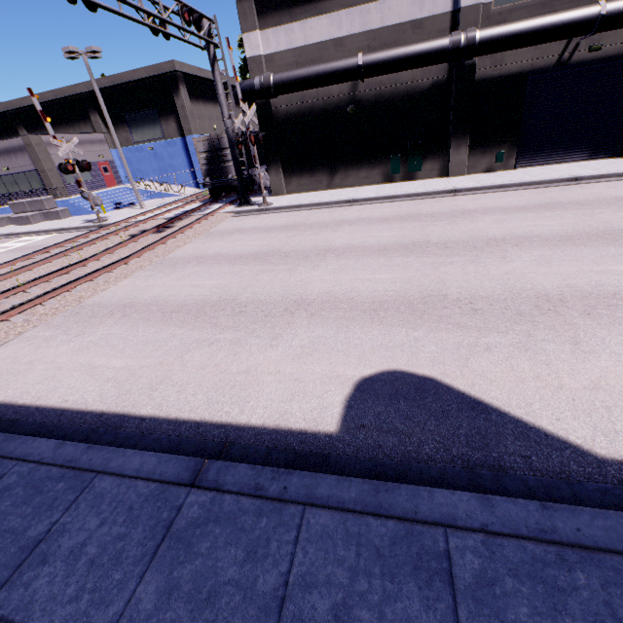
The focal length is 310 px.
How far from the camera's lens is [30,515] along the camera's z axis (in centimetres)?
329

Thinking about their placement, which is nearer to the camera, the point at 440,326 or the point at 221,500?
the point at 221,500

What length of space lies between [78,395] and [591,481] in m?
7.20

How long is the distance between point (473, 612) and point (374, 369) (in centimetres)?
302

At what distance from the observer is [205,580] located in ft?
8.45

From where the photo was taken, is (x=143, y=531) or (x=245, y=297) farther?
(x=245, y=297)

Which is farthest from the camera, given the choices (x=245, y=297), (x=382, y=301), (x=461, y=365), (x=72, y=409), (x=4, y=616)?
(x=245, y=297)

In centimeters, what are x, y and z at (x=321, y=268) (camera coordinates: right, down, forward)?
(30, -127, 910)

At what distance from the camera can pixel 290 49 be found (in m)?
17.0

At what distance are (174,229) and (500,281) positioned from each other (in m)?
15.2

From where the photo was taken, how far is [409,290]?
714 cm

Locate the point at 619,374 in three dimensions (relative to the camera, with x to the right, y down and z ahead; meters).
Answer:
(4.16, 0.85, 4.21)

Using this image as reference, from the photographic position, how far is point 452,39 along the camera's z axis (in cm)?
1435

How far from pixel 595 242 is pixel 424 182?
11.4 m

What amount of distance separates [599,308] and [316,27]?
18959 mm

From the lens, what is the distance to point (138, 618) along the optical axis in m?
2.42

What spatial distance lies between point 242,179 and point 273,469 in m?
18.4

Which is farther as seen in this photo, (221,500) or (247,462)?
(247,462)

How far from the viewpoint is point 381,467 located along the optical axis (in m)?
3.43

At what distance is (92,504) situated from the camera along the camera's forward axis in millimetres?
3299

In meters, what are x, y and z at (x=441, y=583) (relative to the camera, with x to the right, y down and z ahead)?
(0.98, 2.06, 2.36)

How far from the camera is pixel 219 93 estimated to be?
16516mm

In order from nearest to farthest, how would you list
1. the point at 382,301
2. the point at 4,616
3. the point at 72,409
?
the point at 4,616 → the point at 72,409 → the point at 382,301
